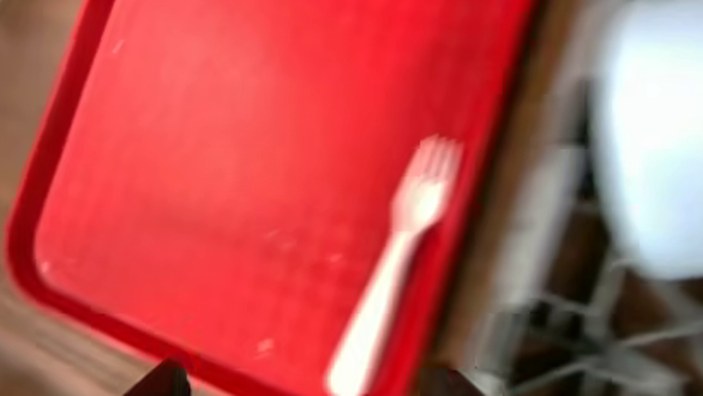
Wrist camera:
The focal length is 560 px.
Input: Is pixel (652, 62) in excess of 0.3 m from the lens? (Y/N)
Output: N.
